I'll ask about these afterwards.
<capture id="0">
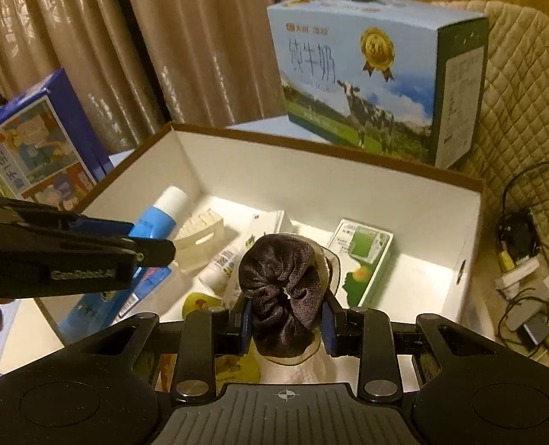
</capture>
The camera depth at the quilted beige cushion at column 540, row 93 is 40.3 cm.
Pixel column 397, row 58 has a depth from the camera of 27.2 cm.
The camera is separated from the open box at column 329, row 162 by 27.4 cm.
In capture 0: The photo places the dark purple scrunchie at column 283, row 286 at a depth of 12.4 cm.
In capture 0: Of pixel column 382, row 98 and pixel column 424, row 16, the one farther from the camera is pixel column 382, row 98.
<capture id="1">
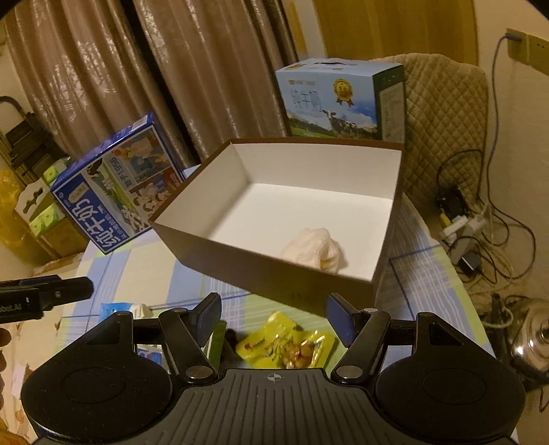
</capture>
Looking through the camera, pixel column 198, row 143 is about 154.0 cm away.
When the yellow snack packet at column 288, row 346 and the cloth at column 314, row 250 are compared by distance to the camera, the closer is the yellow snack packet.
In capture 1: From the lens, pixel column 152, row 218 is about 38.4 cm away.
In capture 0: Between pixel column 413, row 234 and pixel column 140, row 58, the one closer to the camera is pixel column 413, row 234.
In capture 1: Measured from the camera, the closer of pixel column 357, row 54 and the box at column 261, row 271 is the box at column 261, row 271.
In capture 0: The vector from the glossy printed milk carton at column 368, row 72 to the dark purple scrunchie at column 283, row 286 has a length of 28.9 cm.
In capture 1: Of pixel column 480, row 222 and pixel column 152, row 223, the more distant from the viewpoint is pixel column 480, row 222.
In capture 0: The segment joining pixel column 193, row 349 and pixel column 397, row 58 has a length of 31.0 cm.
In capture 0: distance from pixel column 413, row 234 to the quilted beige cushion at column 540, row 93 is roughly 45.3 cm
